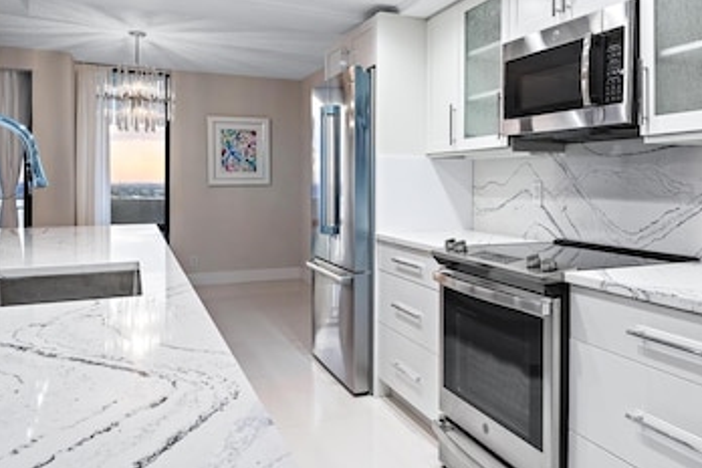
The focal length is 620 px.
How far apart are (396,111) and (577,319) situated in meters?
1.94

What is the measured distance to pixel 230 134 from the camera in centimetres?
698

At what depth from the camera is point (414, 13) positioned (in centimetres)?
345

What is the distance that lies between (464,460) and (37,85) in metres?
5.25

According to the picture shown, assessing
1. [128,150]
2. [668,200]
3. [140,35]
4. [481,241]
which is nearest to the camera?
[668,200]

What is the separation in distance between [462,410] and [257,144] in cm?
514

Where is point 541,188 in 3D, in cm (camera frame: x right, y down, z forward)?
(96, -23, 298)

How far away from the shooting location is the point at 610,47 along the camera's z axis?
203 centimetres

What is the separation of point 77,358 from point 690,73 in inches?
70.2

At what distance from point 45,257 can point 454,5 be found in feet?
7.38

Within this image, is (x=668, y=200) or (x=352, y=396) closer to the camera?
(x=668, y=200)

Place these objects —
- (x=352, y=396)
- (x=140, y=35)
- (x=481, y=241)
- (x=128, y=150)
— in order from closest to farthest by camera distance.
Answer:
(x=481, y=241)
(x=352, y=396)
(x=140, y=35)
(x=128, y=150)

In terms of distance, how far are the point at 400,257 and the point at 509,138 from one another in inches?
36.1

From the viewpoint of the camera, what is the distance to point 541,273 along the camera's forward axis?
195cm

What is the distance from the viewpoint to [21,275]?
224cm

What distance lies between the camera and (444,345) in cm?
265

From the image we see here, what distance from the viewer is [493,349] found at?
226 cm

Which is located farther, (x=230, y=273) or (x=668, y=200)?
(x=230, y=273)

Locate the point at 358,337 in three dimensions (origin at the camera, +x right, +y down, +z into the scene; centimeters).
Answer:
(6, 57, 353)

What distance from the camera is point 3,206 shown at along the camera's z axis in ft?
19.9

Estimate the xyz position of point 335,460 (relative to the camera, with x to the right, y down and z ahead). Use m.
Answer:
(-0.04, 0.96, 2.74)

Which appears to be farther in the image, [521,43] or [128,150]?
[128,150]

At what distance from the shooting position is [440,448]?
2627 millimetres
